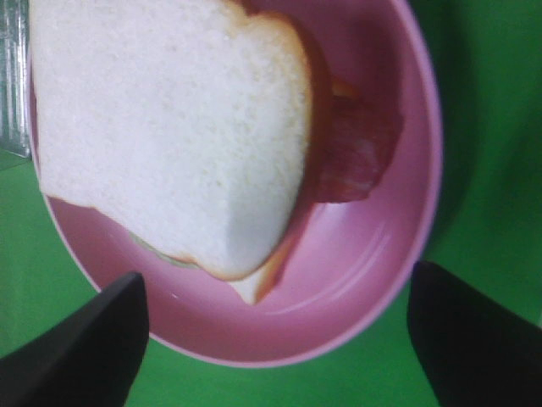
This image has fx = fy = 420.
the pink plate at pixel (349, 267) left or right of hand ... right
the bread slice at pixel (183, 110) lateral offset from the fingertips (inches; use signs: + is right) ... -1.2
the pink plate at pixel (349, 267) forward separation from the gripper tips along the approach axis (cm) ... 5.9
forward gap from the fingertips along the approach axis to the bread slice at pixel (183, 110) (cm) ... 5.1
